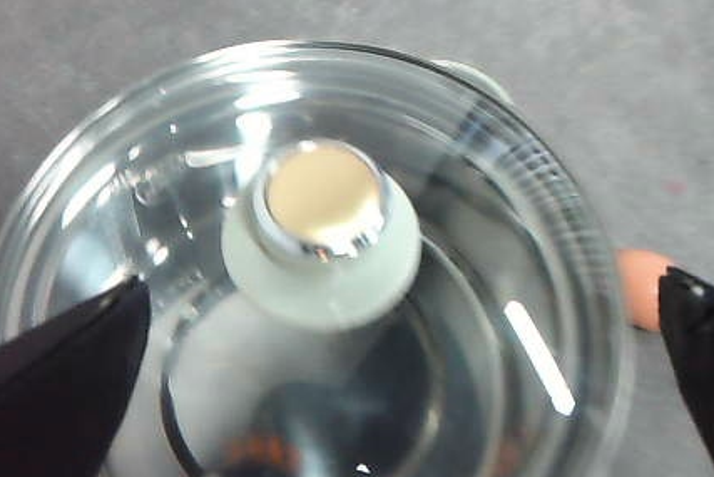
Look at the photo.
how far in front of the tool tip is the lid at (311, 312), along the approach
4.3 in
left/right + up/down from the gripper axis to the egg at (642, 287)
right: 5.4 in, down: 6.4 in
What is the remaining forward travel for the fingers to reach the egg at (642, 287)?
10.6 in
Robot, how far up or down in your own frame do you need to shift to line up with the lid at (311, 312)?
down: 2.9 in
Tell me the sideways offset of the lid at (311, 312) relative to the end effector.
left: 1.3 in
